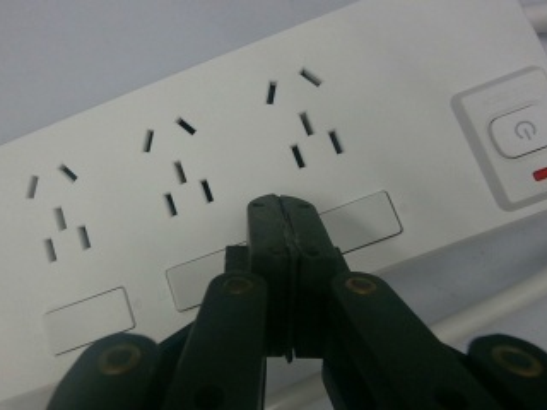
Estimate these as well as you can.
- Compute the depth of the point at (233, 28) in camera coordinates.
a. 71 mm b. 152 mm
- b. 152 mm
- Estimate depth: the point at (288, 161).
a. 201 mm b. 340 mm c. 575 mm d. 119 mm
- d. 119 mm
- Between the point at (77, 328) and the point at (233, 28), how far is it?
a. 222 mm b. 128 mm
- b. 128 mm
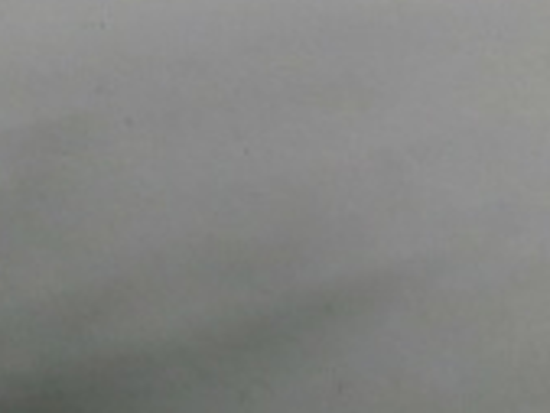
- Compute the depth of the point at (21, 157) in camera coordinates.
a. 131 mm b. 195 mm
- a. 131 mm
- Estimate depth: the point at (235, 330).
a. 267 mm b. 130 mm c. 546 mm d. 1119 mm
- b. 130 mm
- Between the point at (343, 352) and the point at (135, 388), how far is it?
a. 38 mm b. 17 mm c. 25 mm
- a. 38 mm
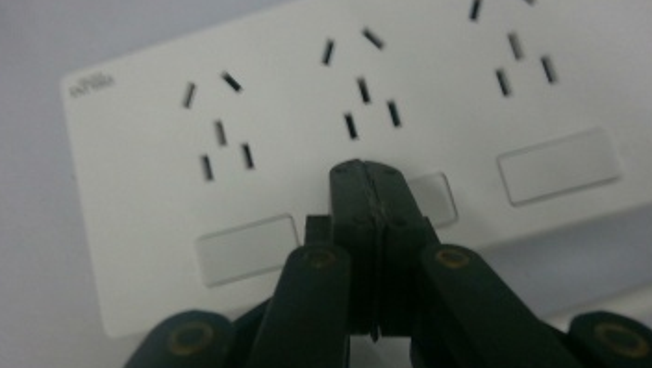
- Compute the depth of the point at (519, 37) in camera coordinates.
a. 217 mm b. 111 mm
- b. 111 mm
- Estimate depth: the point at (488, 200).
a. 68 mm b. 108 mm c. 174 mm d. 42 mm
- b. 108 mm
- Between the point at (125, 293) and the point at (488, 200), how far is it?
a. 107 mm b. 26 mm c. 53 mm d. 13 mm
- a. 107 mm
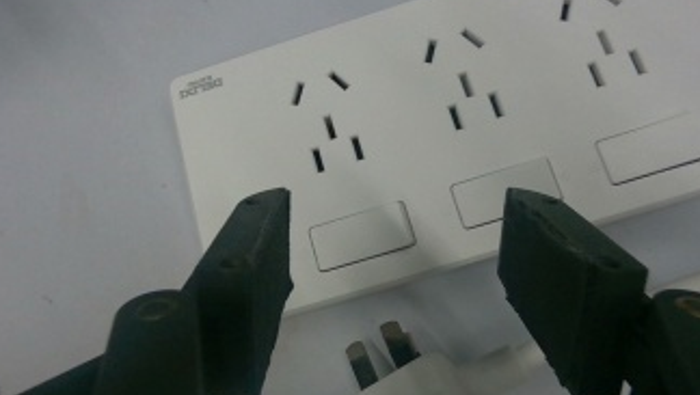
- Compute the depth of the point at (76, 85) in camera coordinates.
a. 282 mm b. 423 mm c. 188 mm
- c. 188 mm
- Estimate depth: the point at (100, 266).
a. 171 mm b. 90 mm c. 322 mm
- a. 171 mm
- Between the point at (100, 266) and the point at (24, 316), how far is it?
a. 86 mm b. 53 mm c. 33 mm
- c. 33 mm
